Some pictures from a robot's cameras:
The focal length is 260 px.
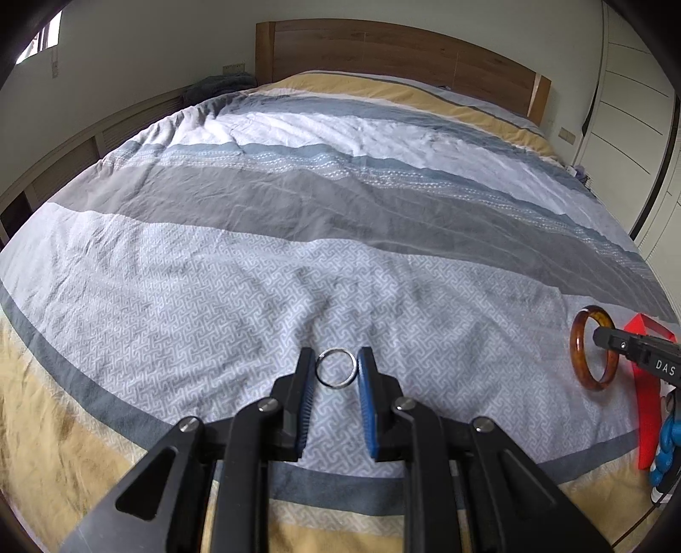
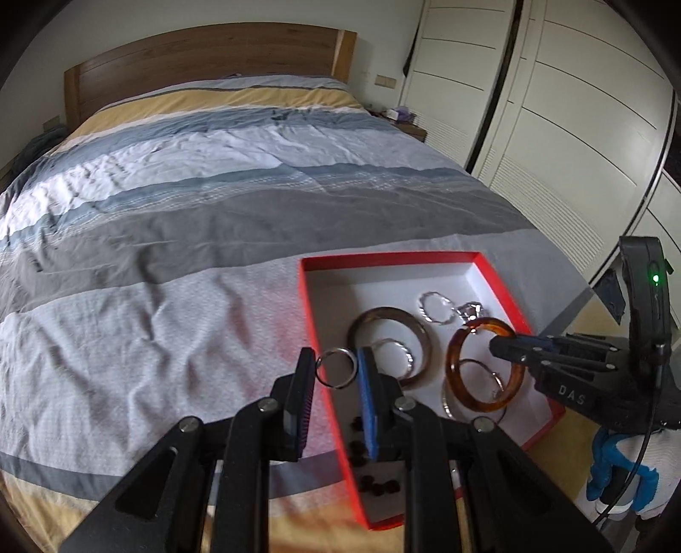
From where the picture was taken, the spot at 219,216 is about 30.1 cm away.
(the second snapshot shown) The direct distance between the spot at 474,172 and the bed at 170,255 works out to 153.7 cm.
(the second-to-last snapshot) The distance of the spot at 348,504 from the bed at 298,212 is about 25.6 cm.
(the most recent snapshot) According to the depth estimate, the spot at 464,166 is 128.6 cm from the camera.
